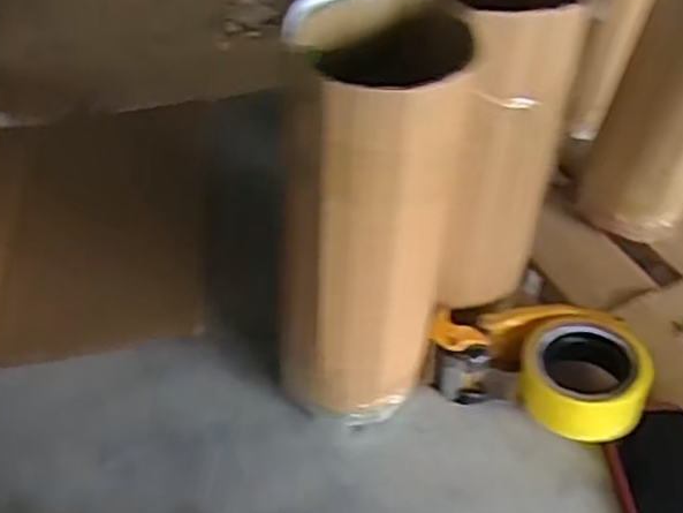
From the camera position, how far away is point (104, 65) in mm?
2147

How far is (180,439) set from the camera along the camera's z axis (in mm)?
631

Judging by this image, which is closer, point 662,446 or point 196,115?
point 662,446

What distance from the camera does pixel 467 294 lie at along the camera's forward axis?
63.4cm

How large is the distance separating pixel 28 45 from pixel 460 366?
1909 mm

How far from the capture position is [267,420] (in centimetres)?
63.5

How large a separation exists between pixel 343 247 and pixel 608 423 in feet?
0.886

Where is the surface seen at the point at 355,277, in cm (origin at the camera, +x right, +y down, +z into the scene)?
(0.9, 1.3, 50.1)

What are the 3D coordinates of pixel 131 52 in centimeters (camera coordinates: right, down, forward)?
(-57.3, -55.7, 216.2)

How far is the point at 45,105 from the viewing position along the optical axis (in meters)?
2.162

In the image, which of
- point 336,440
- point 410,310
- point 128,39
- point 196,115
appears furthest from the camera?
point 128,39

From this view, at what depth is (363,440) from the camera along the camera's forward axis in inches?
24.58

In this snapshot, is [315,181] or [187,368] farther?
[187,368]

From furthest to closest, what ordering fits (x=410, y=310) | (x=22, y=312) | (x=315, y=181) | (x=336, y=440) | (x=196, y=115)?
(x=196, y=115)
(x=22, y=312)
(x=336, y=440)
(x=410, y=310)
(x=315, y=181)

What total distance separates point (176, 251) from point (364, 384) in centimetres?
31.9

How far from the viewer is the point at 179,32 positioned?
86.02 inches

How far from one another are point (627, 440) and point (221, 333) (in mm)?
351

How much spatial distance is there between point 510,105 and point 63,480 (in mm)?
439

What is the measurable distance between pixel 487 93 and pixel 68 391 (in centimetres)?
42.4

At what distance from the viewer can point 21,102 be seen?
2150 mm

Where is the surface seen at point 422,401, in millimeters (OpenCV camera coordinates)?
(68, 122, 646)

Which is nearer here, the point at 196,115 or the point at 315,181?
the point at 315,181

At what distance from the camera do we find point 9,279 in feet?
2.501
